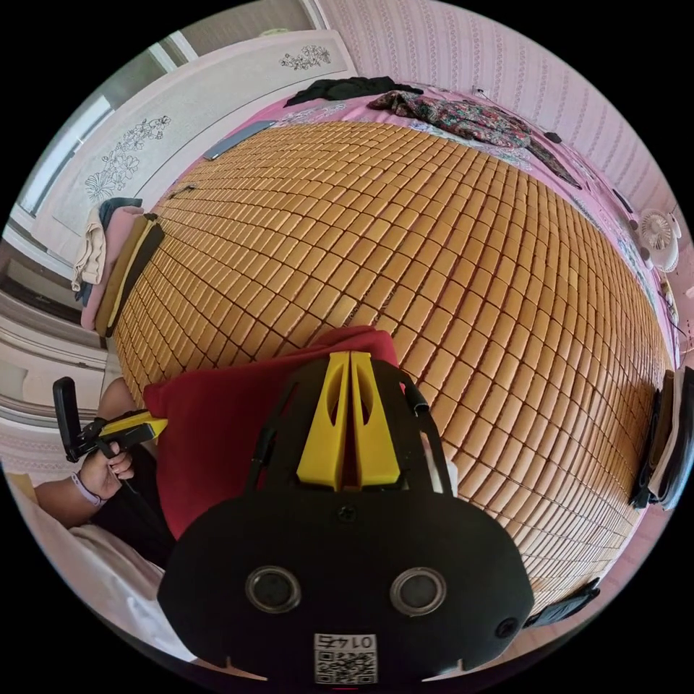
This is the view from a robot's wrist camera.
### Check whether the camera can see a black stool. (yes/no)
no

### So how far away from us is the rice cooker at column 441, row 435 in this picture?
no rice cooker visible

